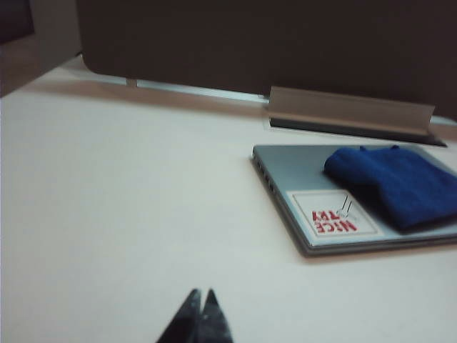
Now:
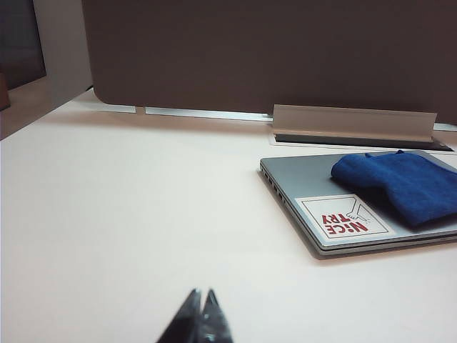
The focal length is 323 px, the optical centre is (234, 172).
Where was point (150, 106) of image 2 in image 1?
[142, 79]
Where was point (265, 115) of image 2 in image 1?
[262, 96]
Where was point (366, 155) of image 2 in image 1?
[361, 148]
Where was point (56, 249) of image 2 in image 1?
[39, 234]
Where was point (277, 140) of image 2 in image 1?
[272, 124]
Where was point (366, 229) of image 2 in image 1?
[355, 229]
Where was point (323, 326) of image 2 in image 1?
[306, 329]
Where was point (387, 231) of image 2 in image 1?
[376, 232]
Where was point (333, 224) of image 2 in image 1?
[322, 221]
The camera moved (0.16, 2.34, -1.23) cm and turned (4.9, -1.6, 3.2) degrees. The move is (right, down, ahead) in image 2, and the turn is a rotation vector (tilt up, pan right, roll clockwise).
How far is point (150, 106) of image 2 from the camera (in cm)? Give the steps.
In image 1: (142, 79)
Lens distortion: small
With the camera's turn undone = (142, 79) rotated by (-4.9, 1.6, -3.2) degrees = (149, 114)
Shift in y = 114 − 106 = 8 px, too small to triangulate
Depth ≈ 82.9 cm
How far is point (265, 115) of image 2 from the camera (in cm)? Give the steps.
In image 1: (262, 96)
Lens distortion: small
With the camera's turn undone = (262, 96) rotated by (-4.9, 1.6, -3.2) degrees = (267, 123)
Shift in y = 123 − 115 = 8 px, too small to triangulate
Depth ≈ 85.2 cm
